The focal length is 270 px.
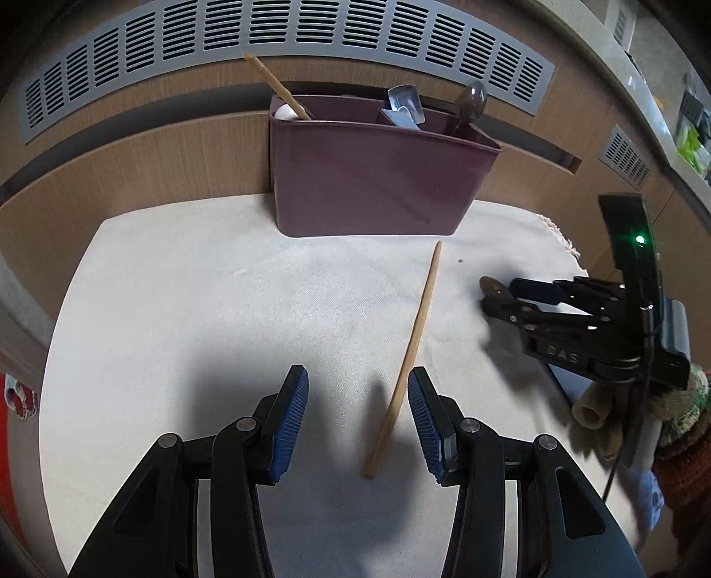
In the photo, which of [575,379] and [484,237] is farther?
[484,237]

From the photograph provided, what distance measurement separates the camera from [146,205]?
22.0cm

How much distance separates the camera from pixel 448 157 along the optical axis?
0.604ft

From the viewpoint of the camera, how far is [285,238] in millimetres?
222

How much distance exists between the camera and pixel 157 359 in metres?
0.140

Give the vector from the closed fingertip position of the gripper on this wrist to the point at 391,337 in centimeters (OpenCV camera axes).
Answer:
(2.3, -1.0, 5.1)

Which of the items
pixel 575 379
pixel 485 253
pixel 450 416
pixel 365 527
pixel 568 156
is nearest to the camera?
pixel 450 416

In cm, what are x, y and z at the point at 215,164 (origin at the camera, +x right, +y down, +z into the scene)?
(-13.9, -13.3, 21.7)

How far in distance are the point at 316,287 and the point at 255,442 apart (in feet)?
0.446

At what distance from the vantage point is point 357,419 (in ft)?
0.479

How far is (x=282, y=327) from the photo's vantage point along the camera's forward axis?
0.173 m

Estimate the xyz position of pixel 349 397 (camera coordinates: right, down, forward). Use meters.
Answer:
(-0.004, 0.056, 0.153)

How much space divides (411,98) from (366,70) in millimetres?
48

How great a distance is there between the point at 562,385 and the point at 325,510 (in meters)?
0.205

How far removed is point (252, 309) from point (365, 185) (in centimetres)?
12.3

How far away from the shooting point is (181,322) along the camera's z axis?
159 mm

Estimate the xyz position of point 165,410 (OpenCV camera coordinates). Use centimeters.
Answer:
(-11.4, 6.5, 12.4)

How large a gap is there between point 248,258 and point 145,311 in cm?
9.2

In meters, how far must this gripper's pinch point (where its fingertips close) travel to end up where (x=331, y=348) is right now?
0.043

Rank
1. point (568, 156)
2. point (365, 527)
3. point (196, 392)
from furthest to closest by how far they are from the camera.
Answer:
point (568, 156) > point (196, 392) > point (365, 527)

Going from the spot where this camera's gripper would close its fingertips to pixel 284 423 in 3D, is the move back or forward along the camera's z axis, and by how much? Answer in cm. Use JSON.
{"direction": "back", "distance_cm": 5.1}

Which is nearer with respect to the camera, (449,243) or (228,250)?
(228,250)

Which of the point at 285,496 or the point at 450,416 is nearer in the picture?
the point at 450,416

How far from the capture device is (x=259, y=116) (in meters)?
0.194

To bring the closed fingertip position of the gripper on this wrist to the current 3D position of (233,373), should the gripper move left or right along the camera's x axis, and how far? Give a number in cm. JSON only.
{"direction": "left", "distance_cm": 7.4}

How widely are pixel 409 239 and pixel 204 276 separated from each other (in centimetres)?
18.0

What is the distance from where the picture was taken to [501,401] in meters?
0.163
